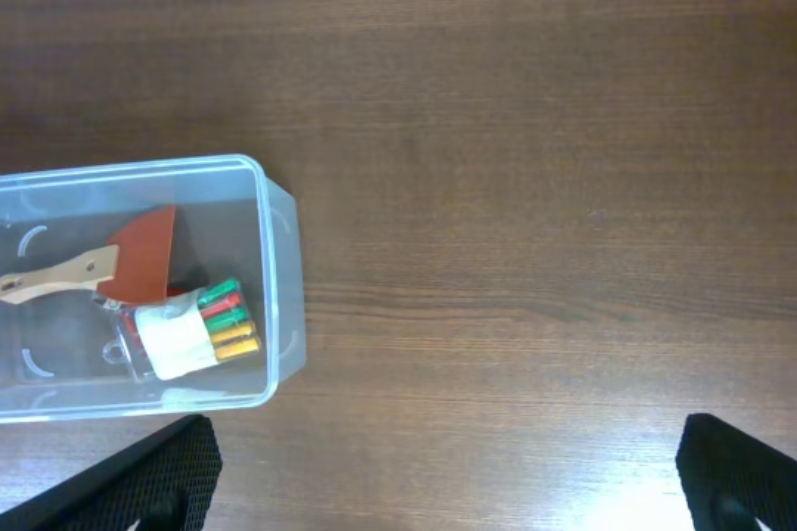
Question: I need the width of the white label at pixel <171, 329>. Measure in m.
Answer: About 0.052 m.

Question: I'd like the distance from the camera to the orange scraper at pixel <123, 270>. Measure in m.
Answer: About 0.426 m.

